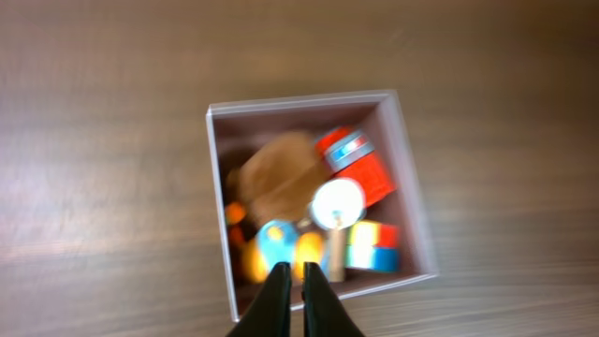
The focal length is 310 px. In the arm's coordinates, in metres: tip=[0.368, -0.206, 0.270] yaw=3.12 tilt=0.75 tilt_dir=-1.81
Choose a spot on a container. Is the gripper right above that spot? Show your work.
Container: at (244, 123)
Going straight down, the gripper lands at: (253, 260)
Error right in the image ≈ -0.018 m
Error up in the image ≈ 0.145 m
Image right, in the arm's axes = (cos(yaw), sin(yaw)) = (cos(3.12), sin(3.12)) = (-1.000, 0.022)
Image up, in the arm's axes = (-sin(yaw), cos(yaw)) = (-0.022, -1.000)
Move = error right * image right + error up * image up = -0.018 * (-1.000, 0.022) + 0.145 * (-0.022, -1.000) = (0.015, -0.145) m
Goal = tip + move = (0.368, -0.206) + (0.015, -0.145) = (0.383, -0.351) m
Distance to move = sqrt(0.015^2 + (-0.145)^2) = 0.146 m
Lined up (within 0.02 m)? 0.146 >= 0.02, so no
